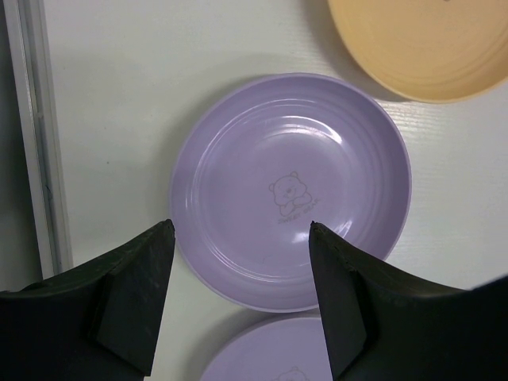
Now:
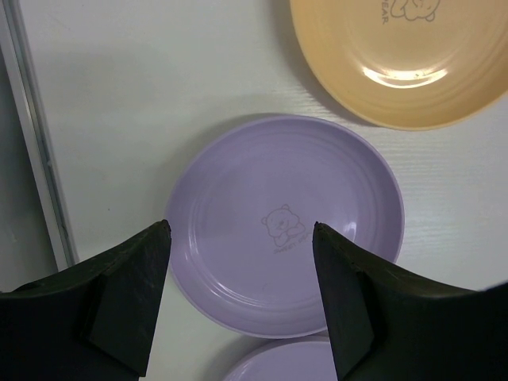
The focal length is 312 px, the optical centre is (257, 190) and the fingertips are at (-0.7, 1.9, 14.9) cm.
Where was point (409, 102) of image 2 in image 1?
[432, 74]
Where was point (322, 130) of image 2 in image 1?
[336, 94]
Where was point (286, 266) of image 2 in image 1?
[290, 237]
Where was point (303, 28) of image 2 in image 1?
out of view
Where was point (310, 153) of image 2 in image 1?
[324, 117]
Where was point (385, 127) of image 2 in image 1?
[405, 97]
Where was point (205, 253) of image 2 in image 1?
[209, 221]
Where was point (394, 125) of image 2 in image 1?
[414, 96]
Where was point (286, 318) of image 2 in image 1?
[287, 292]
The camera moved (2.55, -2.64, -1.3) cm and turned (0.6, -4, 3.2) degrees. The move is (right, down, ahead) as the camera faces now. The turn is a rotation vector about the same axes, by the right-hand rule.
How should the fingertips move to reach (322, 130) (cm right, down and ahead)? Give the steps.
Match in image 1: (336, 94)
Lens distortion: small
Without the rotation = (336, 94) rotated by (-0.6, 4, -3.2) degrees = (354, 91)
Parallax in y = 91 - 130 = -39 px
Pixels from centre = 91 - 190 = -99 px
Depth = (focal length * move down - pixels from centre * move ahead) / parallax = (312 * (-2.64) - (-99) * (-1.3)) / (-39) = (-823.68 - 128.7) / (-39) = -952.38 / (-39) = 24.4 cm
Right of the camera = (x - centre x) * depth / focal length = (322 - 257) * 24.4 / 312 = 5.1 cm
Down from the camera = (y - centre y) * depth / focal length = (130 - 190) * 24.4 / 312 = -4.7 cm
From the fingertips = (right, down, depth) - fingertips = (5.1, -4.7, 24.4) - (-0.7, 1.9, 14.9) = (5.8, -6.6, 9.5) cm
If I closed now, would that point be between the fingertips? no
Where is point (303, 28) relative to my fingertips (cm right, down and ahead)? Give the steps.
Match in image 1: out of view, so can't triangulate
Depth ≈ 21.5 cm
Right of the camera = (x - centre x) * depth / focal length = (303 - 257) * 21.5 / 312 = 3.2 cm
Down from the camera = (y - centre y) * depth / focal length = (28 - 190) * 21.5 / 312 = -11.2 cm
From the fingertips = (right, down, depth) - fingertips = (3.2, -11.2, 21.5) - (-0.7, 1.9, 14.9) = (3.9, -13.1, 6.6) cm
If I closed now, would that point be between the fingertips? no
